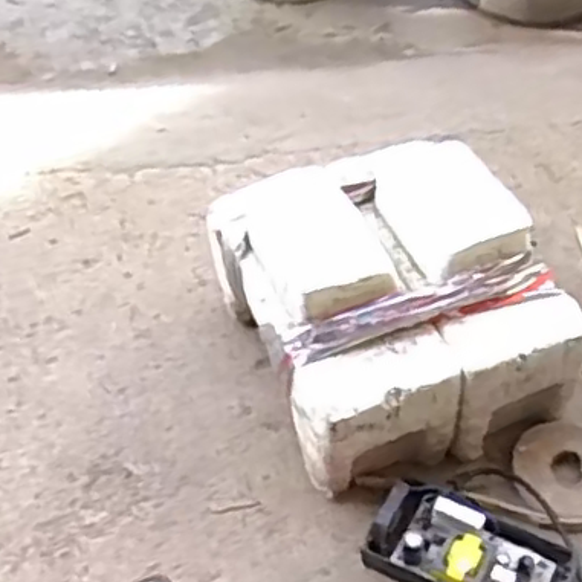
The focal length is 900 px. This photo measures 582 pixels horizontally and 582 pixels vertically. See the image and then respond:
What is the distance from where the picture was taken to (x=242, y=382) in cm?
94.2

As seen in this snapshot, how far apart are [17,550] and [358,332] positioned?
0.349 m

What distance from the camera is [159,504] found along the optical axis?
2.737 feet

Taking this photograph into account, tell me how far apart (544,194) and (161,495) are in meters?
0.614

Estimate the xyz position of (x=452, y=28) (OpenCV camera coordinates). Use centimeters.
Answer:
(26.2, -42.4, 144.1)

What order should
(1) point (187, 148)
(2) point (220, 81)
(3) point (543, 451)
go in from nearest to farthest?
1. (3) point (543, 451)
2. (1) point (187, 148)
3. (2) point (220, 81)

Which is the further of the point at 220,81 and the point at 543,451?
the point at 220,81

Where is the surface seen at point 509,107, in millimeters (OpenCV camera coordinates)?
(300, -252, 1218)

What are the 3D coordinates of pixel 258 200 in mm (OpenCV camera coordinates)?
(-30, -88, 893)

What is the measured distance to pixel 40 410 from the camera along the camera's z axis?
90.8 cm

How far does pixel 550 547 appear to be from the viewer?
775 mm

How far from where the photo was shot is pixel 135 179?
115.2 centimetres

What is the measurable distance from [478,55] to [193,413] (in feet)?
2.544

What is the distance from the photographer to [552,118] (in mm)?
1192

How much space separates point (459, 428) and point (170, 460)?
0.273 m

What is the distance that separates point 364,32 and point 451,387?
85.7 centimetres

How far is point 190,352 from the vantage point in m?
0.967

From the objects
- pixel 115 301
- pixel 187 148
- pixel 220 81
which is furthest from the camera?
pixel 220 81

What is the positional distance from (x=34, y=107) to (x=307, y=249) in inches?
24.72

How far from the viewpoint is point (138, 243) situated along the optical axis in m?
1.073

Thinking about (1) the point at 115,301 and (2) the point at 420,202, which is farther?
(1) the point at 115,301

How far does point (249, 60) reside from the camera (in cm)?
142.8

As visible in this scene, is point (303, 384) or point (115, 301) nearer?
point (303, 384)
